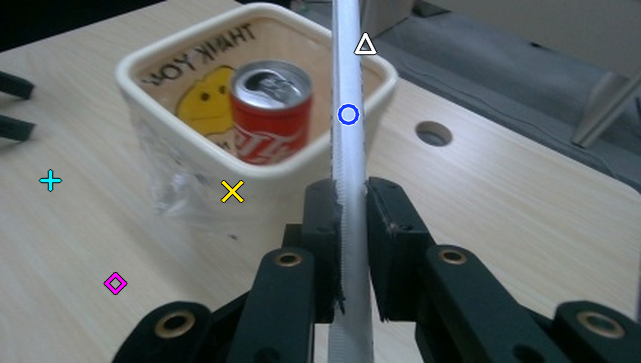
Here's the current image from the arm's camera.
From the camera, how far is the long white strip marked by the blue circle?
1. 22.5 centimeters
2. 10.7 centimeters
2

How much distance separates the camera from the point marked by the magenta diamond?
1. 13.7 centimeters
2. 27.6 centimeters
2

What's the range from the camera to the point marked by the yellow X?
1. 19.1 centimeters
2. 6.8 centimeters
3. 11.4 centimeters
1

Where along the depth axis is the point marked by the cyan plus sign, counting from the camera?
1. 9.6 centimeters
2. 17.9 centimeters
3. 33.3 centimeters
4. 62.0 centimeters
3

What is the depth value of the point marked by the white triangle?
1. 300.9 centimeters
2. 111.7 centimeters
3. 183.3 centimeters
3

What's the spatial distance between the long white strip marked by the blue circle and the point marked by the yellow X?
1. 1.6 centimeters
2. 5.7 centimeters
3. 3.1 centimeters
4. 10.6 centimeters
4

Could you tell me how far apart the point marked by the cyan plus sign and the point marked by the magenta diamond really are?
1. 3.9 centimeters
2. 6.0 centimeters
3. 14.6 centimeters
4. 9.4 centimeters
3

